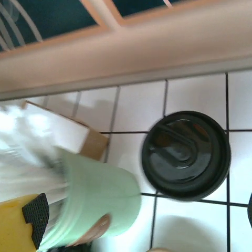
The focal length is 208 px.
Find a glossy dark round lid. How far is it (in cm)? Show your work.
Pixel: (186, 154)
Endpoints: (163, 193), (210, 117)
Size in pixels = sqrt((210 - 163)^2 + (193 - 117)^2) = 89 px
Physical size ≈ 8.5 cm
Distance from the camera = focal length * physical size / size in pixels = 208 * 8.5 / 89 = 19.9 cm
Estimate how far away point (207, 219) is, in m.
0.27
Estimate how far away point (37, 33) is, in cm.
35.9
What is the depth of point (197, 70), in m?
0.36
